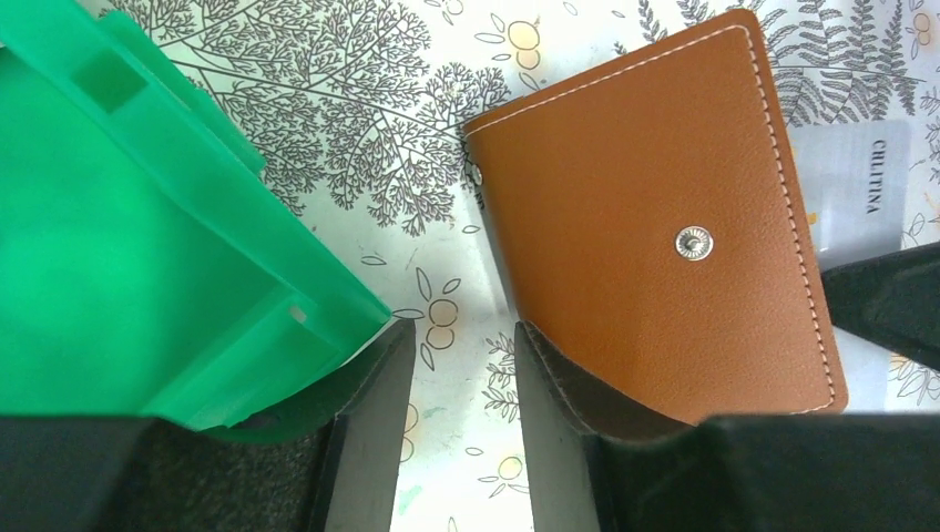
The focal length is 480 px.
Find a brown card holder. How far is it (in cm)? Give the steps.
Location: (637, 154)
Edge pixels: (509, 281), (803, 206)
Size in the image = sqrt((803 - 509)^2 + (281 - 206)^2) = 303 px
True size: about 8.1 cm
Distance from the camera = focal length * true size / size in the image = 480 * 8.1 / 303 = 12.8 cm
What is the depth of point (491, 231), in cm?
15.8
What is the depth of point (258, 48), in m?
0.139
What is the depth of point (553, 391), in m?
0.090
